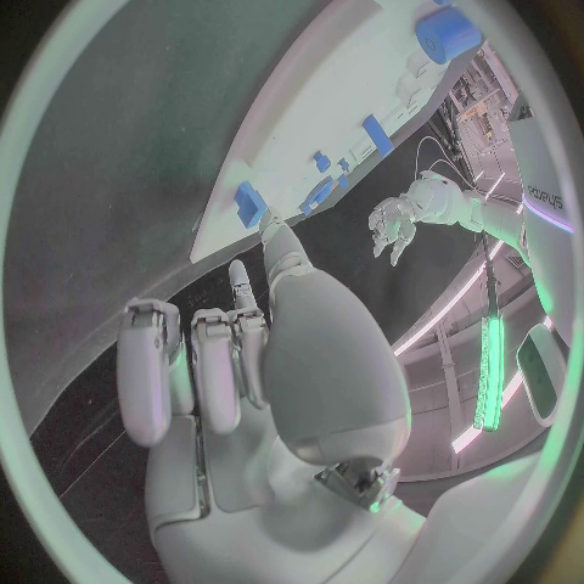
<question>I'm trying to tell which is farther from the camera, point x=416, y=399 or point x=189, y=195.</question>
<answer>point x=416, y=399</answer>
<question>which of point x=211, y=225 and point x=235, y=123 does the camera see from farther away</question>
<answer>point x=211, y=225</answer>
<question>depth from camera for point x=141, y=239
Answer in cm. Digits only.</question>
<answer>8.5</answer>
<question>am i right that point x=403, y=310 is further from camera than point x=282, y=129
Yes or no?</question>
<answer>Yes</answer>
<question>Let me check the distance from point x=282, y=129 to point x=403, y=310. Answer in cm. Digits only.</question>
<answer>154.5</answer>
